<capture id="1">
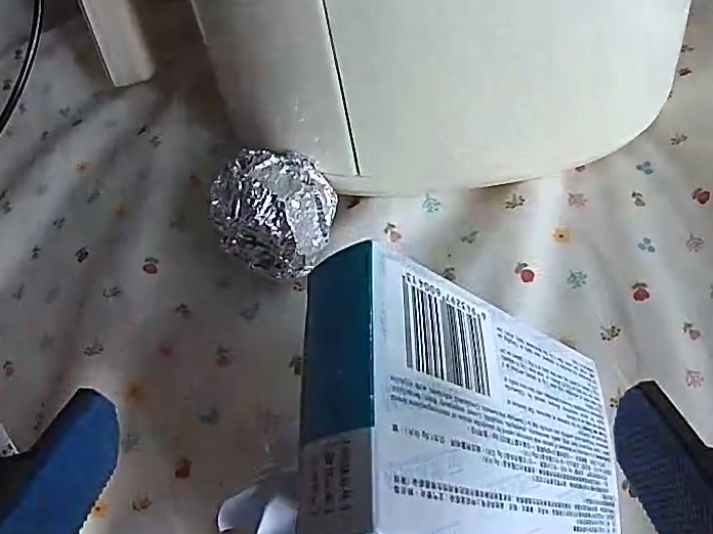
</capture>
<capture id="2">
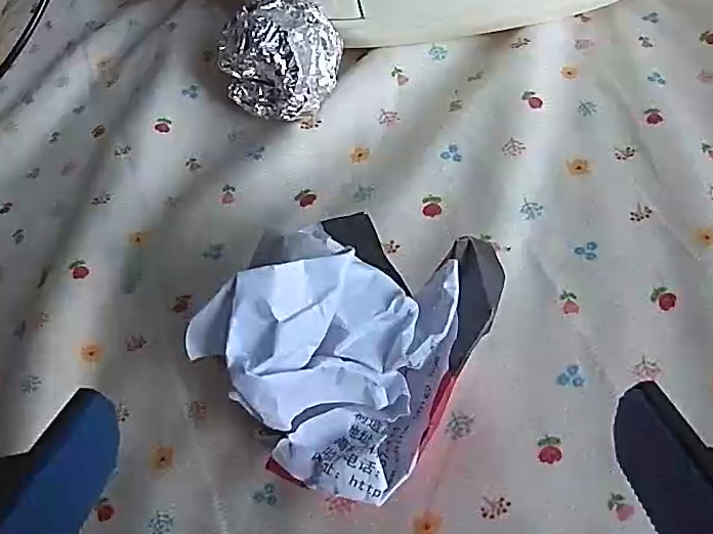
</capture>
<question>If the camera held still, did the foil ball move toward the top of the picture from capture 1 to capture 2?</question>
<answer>yes</answer>
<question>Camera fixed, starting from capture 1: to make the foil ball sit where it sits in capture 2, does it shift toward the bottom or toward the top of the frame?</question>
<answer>toward the top</answer>
